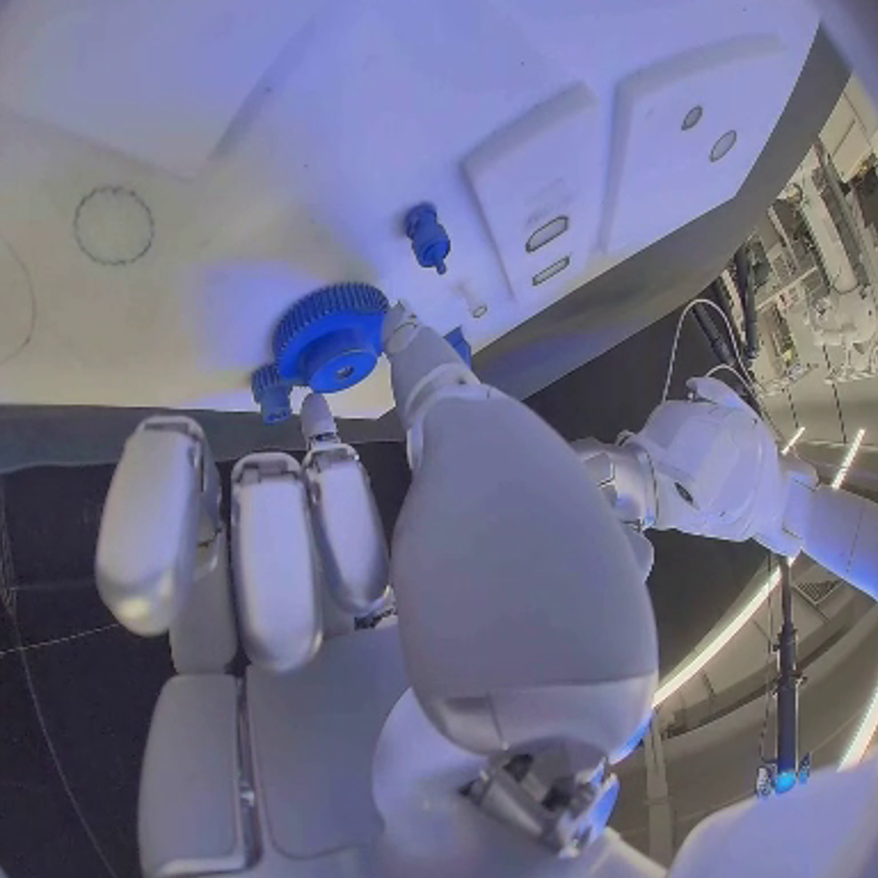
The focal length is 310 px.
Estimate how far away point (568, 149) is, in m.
0.087
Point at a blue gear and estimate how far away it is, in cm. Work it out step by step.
Location: (330, 339)
Endpoints: (330, 286), (330, 392)
Size in pixels = 392 − 286 = 106 px
True size ≈ 4.6 cm
Depth = focal length × true size ÷ size in pixels = 310 × 4.6 ÷ 106 = 13.5 cm
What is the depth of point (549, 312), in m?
0.248
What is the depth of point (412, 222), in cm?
10.4
